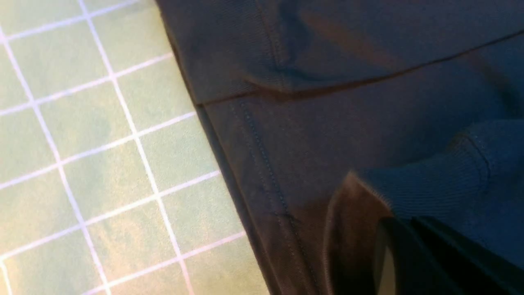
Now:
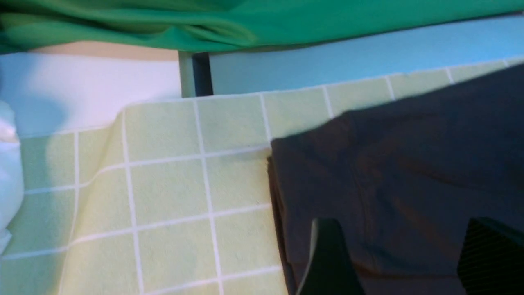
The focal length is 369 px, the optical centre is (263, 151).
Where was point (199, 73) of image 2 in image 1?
out of view
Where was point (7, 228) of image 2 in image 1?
out of view
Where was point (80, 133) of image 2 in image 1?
out of view
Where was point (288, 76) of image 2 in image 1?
out of view
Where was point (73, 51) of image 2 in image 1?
out of view
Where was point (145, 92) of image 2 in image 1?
out of view
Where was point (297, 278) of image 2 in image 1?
[214, 119]
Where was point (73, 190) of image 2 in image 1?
out of view
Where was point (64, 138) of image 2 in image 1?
out of view
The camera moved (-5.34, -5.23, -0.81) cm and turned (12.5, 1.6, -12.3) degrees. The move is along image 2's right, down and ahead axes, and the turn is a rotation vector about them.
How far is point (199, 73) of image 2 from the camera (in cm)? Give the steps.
Same point in image 1: out of view, so can't triangulate
Estimated depth ~ 26.9 cm
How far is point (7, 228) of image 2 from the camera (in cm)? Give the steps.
Same point in image 1: out of view, so can't triangulate
Estimated depth ~ 21.5 cm
